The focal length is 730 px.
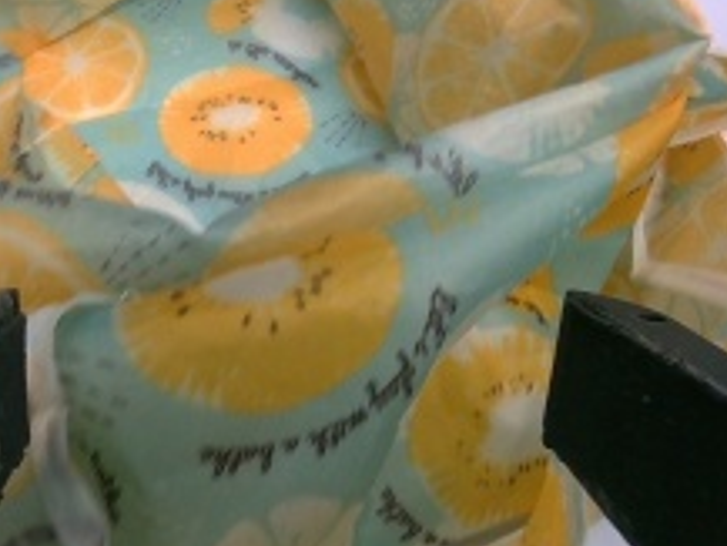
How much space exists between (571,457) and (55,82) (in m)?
0.200

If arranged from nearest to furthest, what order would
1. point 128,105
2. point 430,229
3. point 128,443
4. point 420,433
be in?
point 128,443, point 430,229, point 420,433, point 128,105

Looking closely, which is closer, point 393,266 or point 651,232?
point 393,266

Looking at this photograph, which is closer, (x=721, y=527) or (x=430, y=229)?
(x=721, y=527)

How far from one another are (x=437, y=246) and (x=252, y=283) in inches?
1.28

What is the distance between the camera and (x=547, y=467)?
15.9cm

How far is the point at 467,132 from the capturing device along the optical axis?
146mm

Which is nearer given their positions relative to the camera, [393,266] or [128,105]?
[393,266]

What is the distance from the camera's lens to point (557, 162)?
147 millimetres

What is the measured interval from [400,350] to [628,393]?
0.043m

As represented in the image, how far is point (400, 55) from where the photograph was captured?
217mm

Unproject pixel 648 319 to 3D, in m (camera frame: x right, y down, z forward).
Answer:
(0.033, 0.006, 0.095)

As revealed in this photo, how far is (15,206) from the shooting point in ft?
0.407

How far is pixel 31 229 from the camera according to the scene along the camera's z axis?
12.2cm

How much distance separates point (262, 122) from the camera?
0.758 feet

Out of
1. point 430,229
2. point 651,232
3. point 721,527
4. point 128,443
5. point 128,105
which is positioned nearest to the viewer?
point 721,527

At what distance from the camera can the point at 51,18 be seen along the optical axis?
22.5cm

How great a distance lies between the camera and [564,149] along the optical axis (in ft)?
0.497

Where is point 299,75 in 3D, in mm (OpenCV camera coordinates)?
(-22, -66, 246)

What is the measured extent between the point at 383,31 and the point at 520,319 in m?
0.099

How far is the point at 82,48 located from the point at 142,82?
26 millimetres

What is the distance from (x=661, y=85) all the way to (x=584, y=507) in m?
0.084

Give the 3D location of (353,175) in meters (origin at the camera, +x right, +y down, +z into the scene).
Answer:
(-0.002, -0.018, 0.138)
